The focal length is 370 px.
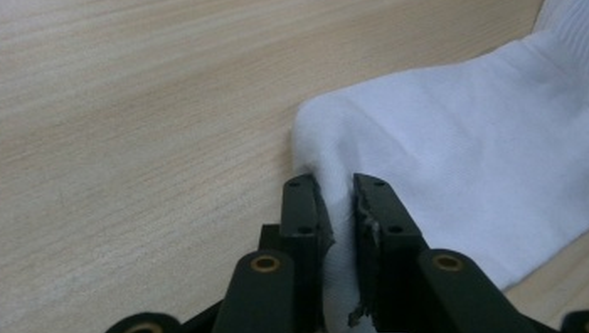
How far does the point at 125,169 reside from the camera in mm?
109

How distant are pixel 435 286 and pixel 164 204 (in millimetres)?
78

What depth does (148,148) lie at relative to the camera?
0.113 m

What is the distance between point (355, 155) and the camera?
0.346 feet

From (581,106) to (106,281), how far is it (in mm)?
206

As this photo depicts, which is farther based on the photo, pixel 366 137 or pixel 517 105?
pixel 517 105

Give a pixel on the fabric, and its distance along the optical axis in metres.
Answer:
[487, 147], 0.134 metres

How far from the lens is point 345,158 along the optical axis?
10.0 cm

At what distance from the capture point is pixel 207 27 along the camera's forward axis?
140 millimetres

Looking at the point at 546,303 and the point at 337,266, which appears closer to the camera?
the point at 337,266

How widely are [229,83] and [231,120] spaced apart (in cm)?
1.6

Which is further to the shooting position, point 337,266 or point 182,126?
point 182,126

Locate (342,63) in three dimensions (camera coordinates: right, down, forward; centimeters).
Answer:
(1.9, -4.1, 14.7)

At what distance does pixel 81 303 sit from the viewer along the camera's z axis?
3.59 inches

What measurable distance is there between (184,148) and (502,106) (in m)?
0.129

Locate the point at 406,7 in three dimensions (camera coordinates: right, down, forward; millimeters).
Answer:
(53, -74, 172)

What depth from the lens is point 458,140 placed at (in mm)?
130

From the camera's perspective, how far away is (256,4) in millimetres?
152
